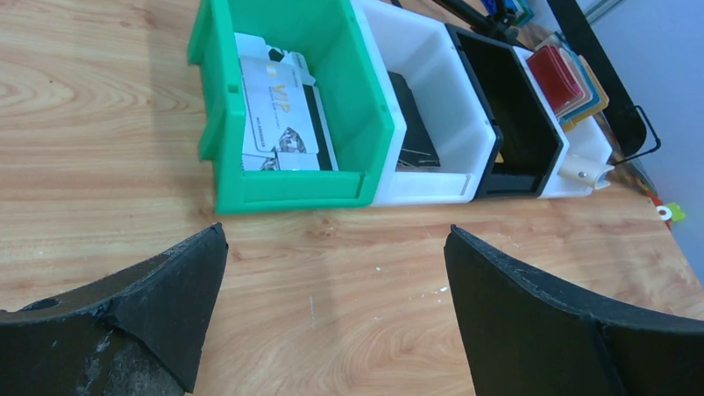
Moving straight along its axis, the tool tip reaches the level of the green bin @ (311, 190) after 8.4 cm.
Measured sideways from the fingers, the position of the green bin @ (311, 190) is 1.8 cm left.
